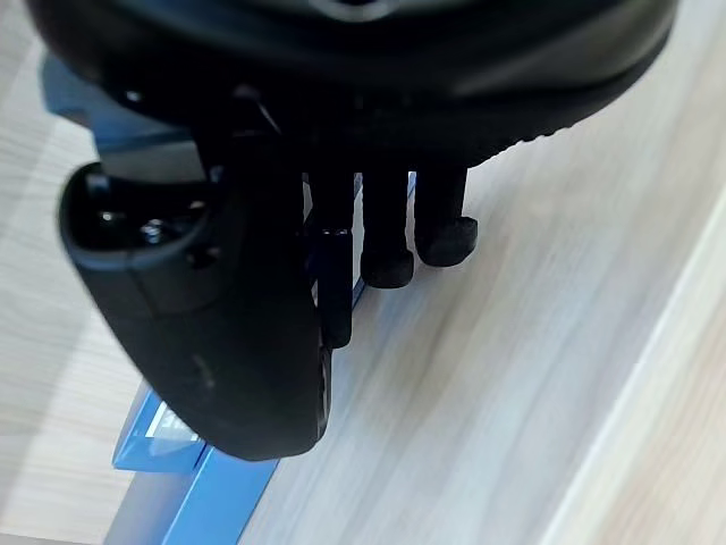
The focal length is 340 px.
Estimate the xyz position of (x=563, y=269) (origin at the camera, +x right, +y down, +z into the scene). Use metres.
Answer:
(0.052, -0.001, 0.092)

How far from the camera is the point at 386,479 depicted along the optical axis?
11.6 cm

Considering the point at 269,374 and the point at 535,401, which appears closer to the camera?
the point at 269,374

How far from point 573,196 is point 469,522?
0.09 meters

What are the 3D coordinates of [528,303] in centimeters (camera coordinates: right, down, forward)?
(4.4, 0.8, 9.6)

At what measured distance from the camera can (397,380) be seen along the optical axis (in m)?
0.13

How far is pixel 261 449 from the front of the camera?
7.8 centimetres

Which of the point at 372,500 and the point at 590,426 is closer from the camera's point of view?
the point at 590,426

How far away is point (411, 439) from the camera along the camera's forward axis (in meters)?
0.11

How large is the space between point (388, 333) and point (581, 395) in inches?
2.93

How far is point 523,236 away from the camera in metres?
0.11

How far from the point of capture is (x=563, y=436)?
78mm

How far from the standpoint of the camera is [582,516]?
7.4 centimetres

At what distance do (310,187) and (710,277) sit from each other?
0.330ft

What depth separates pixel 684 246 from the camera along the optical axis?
0.237 ft

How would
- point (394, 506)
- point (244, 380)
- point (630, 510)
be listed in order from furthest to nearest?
point (394, 506)
point (630, 510)
point (244, 380)

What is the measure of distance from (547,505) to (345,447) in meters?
0.08
